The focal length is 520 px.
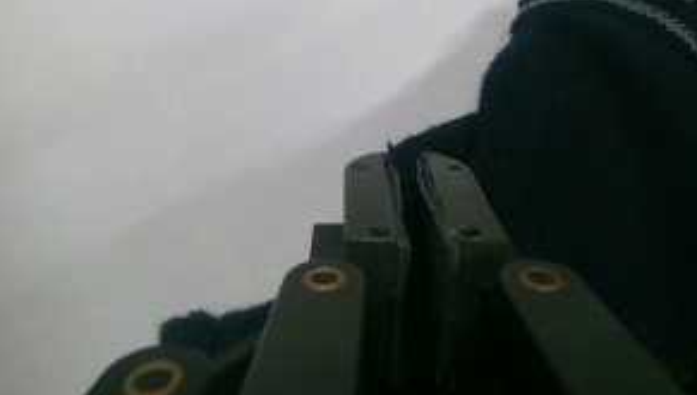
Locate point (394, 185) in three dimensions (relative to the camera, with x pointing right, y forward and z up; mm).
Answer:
(9, 99, 2)

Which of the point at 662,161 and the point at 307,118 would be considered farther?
the point at 307,118

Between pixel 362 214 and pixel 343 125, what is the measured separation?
85 millimetres

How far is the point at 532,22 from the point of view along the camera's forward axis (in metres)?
0.17

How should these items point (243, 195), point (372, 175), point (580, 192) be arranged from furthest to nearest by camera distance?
point (243, 195) → point (580, 192) → point (372, 175)

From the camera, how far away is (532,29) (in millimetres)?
170

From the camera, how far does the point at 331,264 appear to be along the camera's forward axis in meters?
0.08

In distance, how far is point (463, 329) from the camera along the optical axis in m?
0.08

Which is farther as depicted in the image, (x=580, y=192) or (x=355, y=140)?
(x=355, y=140)

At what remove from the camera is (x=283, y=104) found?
0.561 ft

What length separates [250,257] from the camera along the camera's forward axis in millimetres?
153

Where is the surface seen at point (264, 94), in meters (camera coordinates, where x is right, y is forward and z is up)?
(-0.028, 0.172, 0.035)

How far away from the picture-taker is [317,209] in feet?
0.52

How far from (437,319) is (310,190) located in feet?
0.27

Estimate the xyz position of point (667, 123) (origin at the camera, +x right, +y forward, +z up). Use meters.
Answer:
(0.089, 0.142, 0.021)

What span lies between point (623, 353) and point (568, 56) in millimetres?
126

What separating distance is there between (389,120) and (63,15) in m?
0.12

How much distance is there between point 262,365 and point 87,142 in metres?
0.14

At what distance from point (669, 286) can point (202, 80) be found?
0.488 feet

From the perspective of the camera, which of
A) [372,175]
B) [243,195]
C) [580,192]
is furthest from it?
[243,195]

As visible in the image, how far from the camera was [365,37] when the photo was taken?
18.2cm

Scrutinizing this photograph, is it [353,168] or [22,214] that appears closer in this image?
[353,168]

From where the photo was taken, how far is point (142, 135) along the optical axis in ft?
0.54
